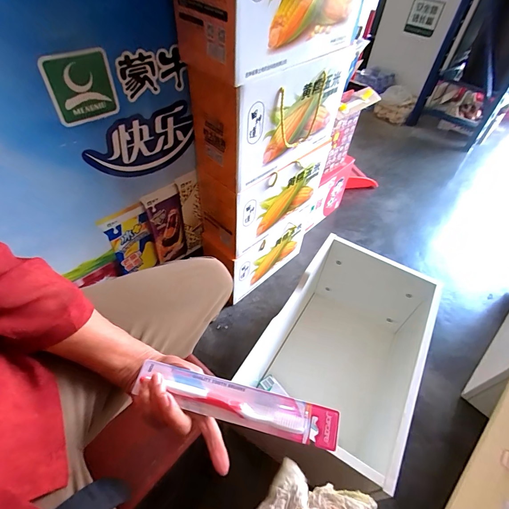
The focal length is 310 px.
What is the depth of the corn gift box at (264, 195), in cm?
83.7
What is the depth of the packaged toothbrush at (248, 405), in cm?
35.0
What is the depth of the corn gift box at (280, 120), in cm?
66.9
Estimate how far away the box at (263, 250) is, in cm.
99.5
